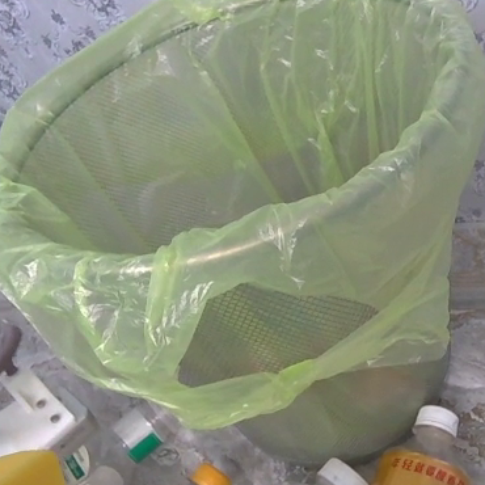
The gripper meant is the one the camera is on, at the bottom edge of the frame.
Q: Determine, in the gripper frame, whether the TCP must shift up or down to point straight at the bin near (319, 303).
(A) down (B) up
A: A
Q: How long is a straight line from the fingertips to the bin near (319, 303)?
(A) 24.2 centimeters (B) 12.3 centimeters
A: B
